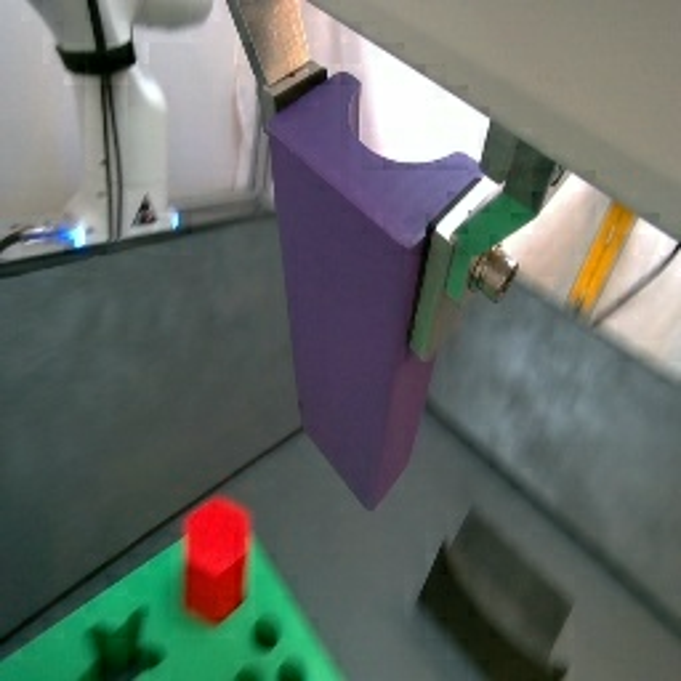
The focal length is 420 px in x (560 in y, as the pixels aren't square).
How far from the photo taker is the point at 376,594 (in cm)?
42.1

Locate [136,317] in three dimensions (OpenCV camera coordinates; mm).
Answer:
(-196, -19, 416)

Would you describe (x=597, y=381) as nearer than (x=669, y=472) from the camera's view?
No

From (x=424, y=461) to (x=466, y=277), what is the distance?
19.02 inches

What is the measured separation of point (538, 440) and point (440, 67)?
1.898 feet

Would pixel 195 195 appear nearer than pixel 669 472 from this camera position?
No

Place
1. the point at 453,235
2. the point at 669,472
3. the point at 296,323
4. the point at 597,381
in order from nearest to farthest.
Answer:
the point at 453,235
the point at 296,323
the point at 669,472
the point at 597,381

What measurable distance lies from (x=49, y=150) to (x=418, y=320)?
2.971ft

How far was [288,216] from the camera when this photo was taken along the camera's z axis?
0.15 m

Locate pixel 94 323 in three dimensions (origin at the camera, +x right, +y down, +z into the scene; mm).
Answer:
(-224, -14, 389)

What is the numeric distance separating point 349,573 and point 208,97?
0.88 meters

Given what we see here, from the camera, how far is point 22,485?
33.9cm

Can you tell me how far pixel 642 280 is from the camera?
619 mm

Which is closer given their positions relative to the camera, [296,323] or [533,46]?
[533,46]

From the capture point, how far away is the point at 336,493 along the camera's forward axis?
49.5cm

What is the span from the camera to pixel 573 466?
1.806 feet

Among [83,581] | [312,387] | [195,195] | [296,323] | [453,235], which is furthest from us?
[195,195]

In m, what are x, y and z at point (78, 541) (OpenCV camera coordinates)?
(-0.223, 0.130, 0.362)

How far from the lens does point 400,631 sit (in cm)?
40.2

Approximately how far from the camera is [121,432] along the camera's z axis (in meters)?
0.40

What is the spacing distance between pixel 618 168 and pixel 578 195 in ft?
2.23

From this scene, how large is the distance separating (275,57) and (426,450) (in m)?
0.50

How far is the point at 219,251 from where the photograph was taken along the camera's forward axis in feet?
1.60
